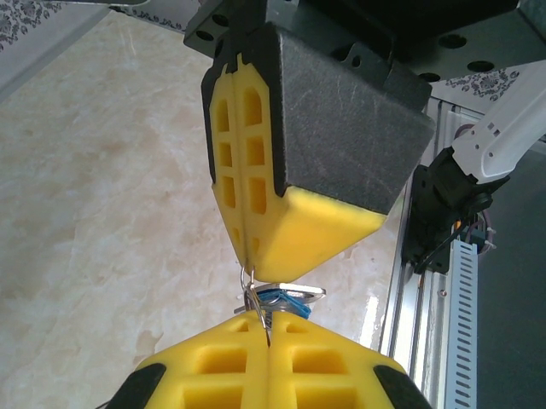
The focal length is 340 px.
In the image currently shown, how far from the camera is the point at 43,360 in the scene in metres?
0.38

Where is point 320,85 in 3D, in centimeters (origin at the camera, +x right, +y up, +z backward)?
(1.2, 2.8, -7.8)

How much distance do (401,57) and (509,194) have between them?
25.44 inches

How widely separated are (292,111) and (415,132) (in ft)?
0.14

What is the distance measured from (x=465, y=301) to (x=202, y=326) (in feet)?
1.24

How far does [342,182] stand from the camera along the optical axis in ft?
0.28

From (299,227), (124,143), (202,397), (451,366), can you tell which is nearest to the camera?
(202,397)

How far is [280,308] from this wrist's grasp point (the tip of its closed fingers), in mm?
11

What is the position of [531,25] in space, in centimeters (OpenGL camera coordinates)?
(6.0, 4.1, -7.5)

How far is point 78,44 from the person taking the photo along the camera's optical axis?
0.67m

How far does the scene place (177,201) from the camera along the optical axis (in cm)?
51.4

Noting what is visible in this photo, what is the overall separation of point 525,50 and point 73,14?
859 mm

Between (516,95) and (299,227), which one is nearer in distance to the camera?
(299,227)

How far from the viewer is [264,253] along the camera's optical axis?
95 millimetres

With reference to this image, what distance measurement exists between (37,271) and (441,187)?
555 millimetres

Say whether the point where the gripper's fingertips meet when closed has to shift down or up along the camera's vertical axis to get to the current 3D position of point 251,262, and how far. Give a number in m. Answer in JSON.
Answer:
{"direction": "up", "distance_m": 0.017}

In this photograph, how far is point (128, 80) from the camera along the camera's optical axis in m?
0.64

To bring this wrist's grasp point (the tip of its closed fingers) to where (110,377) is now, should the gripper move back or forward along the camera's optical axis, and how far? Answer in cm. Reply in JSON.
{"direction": "forward", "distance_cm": 28.9}

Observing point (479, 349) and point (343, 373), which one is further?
point (479, 349)

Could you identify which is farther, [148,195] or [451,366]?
[148,195]

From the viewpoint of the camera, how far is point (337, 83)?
3.14 inches

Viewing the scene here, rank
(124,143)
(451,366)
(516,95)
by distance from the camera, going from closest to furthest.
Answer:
(516,95) → (451,366) → (124,143)

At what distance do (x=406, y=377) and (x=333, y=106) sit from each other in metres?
0.06

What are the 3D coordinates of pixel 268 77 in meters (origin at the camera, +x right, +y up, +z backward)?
(0.000, 0.030, -0.077)

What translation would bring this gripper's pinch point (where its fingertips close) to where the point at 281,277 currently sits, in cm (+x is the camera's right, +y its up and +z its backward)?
(0.4, 1.2, -1.2)

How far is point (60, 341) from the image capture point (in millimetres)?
395

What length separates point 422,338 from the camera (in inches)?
17.79
